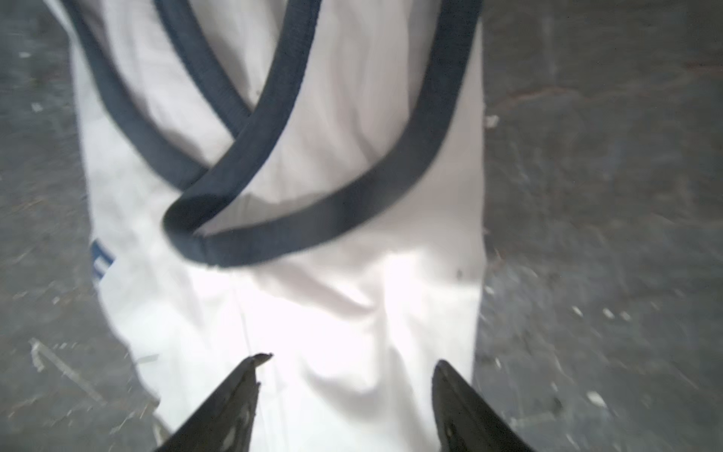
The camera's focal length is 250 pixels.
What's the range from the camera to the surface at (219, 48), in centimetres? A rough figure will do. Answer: 11 cm.
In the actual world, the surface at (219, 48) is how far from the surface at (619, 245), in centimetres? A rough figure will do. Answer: 20 cm.
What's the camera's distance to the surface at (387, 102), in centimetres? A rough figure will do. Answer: 11 cm.
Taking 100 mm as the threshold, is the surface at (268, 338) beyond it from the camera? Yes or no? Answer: Yes.
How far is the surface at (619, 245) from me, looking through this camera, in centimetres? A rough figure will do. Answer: 11 cm.
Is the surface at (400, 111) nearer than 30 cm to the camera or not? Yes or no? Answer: Yes.
